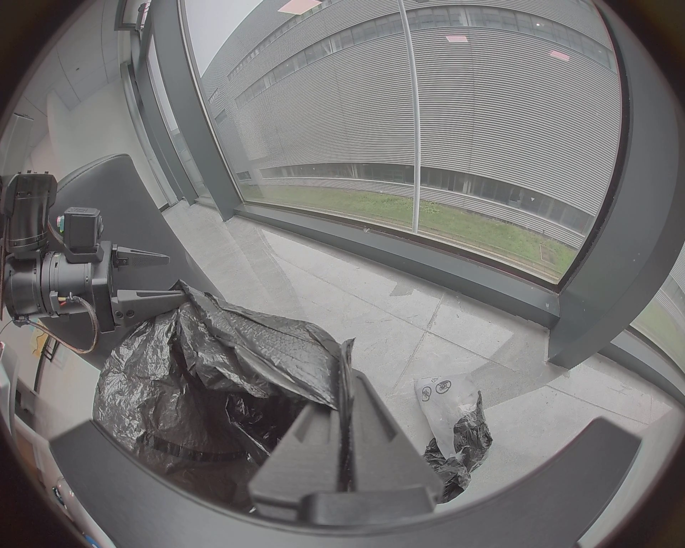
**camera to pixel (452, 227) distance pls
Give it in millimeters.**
381

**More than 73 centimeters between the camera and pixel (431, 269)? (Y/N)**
N

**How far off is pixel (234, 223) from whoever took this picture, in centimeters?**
89.4

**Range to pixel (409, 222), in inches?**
17.8

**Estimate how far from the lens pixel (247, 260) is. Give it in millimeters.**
613

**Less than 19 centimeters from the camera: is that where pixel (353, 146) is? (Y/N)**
N

